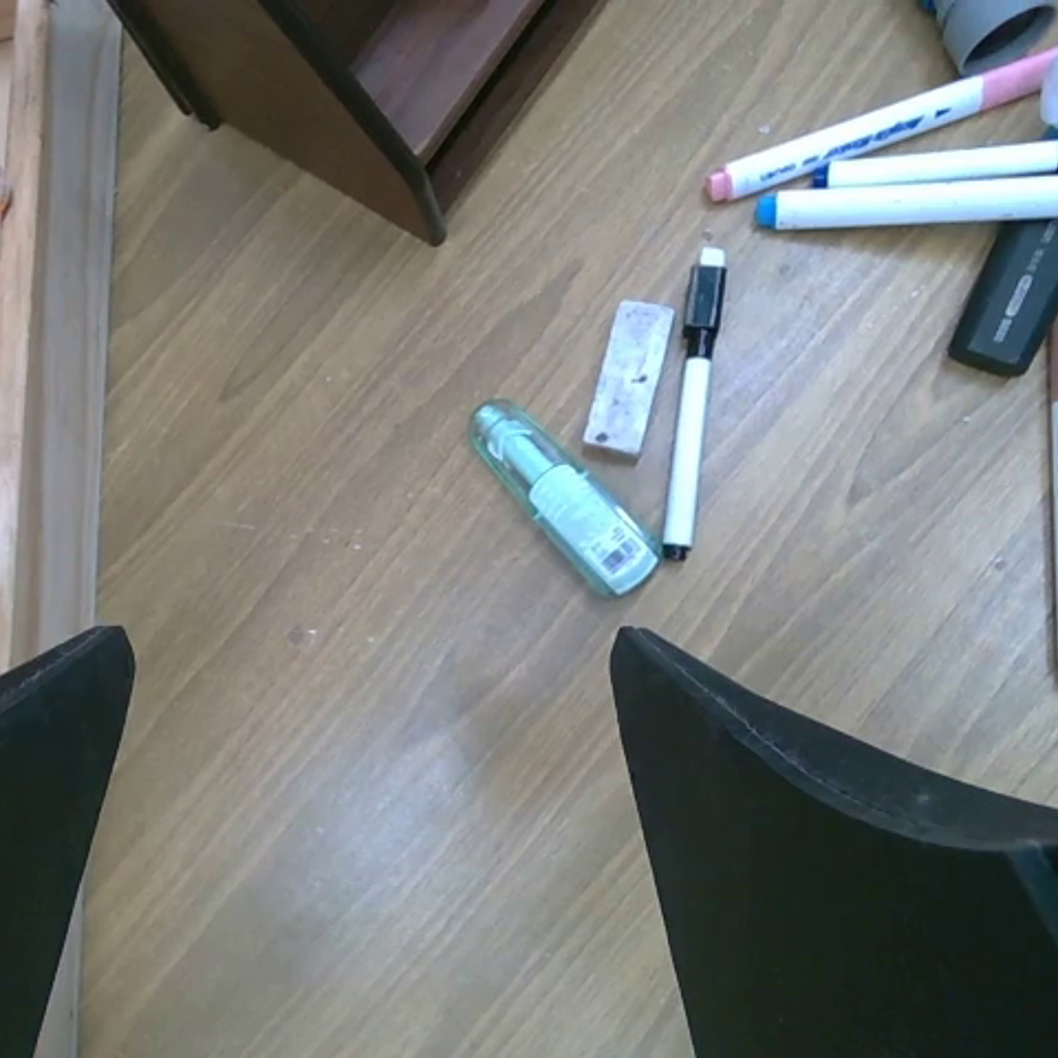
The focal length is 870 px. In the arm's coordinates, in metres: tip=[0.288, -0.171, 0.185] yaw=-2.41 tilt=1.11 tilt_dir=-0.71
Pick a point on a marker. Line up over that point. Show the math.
Marker: pixel (710, 274)
Going straight down, the gripper lands at: (505, 690)
Error right in the image ≈ 0.079 m
Error up in the image ≈ 0.142 m
Image right, in the arm's axes = (cos(yaw), sin(yaw)) = (cos(-2.41), sin(-2.41)) = (-0.744, -0.668)
Image up, in the arm's axes = (-sin(yaw), cos(yaw)) = (0.668, -0.744)
Move = error right · image right + error up · image up = 0.079 · (-0.744, -0.668) + 0.142 · (0.668, -0.744) = (0.036, -0.158) m
New position = tip + move = (0.288, -0.171) + (0.036, -0.158) = (0.324, -0.329) m
Length of the move = √(0.036² + (-0.158)²) = 0.162 m
Lined up before the move (within 0.02 m)? 0.162 ≥ 0.02, so no
